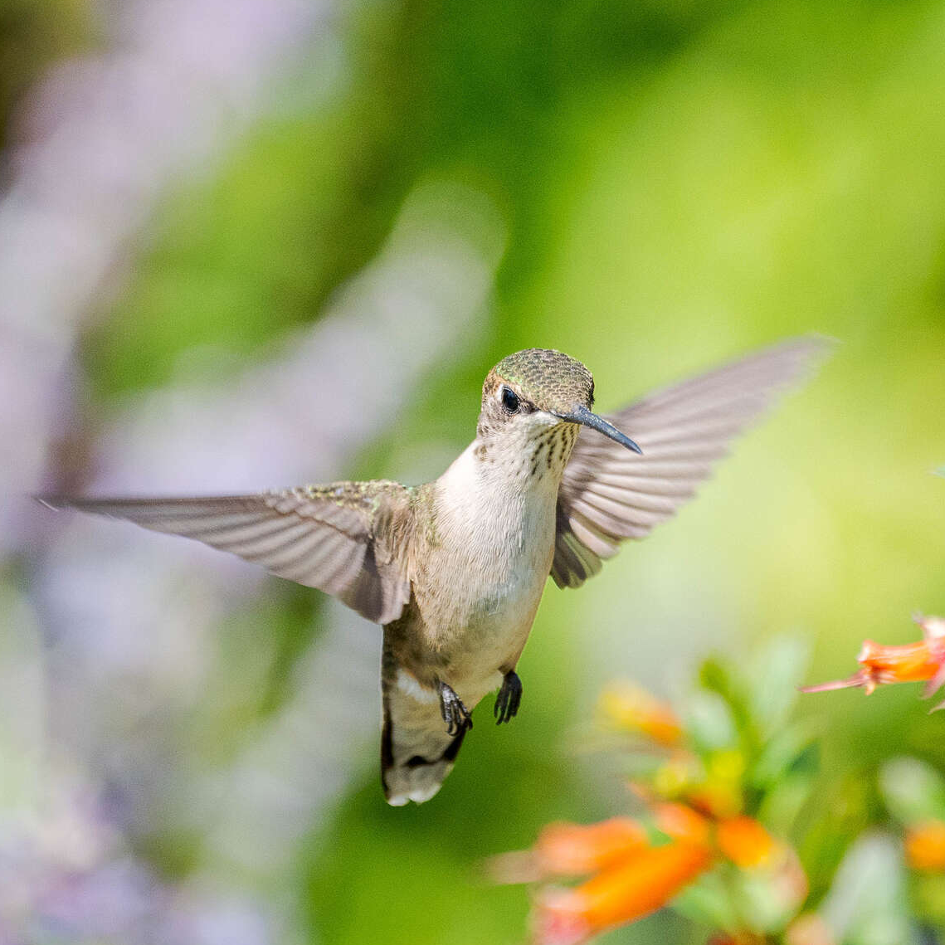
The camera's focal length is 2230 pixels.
**Question:** Given the orange tubular flower near 933,660 and the hummingbird, return the one closer to the camera.
**Answer:** The orange tubular flower is closer.

**Question:** Can you estimate how long the hummingbird is in millimeters?
**Answer:** Approximately 112 mm.

**Question:** Find the distance between the hummingbird near 485,530 and the orange tubular flower near 933,660. [millimeters]
**Answer:** 78 mm

